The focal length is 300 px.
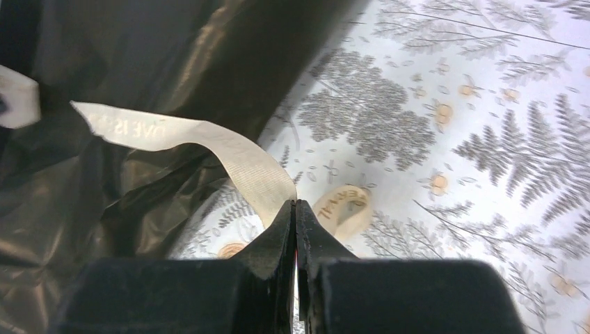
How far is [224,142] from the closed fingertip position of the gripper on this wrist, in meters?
0.051

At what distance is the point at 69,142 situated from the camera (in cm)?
23.7

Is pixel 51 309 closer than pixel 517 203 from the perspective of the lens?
No

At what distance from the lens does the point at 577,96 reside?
0.746 ft

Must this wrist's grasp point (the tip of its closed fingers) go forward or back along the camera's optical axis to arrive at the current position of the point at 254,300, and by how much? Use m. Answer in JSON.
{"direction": "back", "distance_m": 0.108}

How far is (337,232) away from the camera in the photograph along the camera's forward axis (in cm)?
25.8

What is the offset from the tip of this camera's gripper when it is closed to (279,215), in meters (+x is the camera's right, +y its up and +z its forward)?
(-0.007, 0.000, -0.030)

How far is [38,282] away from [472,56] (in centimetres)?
41.2

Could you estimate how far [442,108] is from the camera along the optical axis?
0.251m

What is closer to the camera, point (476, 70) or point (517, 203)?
point (517, 203)

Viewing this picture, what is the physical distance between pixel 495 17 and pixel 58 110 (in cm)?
36.9

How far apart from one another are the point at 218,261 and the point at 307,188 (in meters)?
0.237

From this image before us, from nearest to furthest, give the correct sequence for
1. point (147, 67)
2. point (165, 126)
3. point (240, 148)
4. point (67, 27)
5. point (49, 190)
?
point (240, 148), point (165, 126), point (147, 67), point (67, 27), point (49, 190)

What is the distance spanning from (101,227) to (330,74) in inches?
9.06

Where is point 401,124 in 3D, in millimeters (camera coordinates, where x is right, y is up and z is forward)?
(89, 40, 257)

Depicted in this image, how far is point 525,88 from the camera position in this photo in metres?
0.237

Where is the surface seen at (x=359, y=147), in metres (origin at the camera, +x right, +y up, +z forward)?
(0.054, 0.020, 0.263)

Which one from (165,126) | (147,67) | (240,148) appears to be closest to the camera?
(240,148)

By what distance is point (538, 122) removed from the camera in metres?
0.231

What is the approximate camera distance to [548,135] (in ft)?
0.750

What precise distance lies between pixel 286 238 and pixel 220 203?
0.673ft

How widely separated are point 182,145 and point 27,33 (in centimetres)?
16.1

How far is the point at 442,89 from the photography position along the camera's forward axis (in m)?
0.253

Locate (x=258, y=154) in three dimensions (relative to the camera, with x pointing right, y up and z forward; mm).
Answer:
(-20, 8, 154)

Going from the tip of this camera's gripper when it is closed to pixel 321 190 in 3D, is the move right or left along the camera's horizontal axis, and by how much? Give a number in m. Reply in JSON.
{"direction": "right", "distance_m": 0.022}

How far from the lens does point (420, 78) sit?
25.8 centimetres
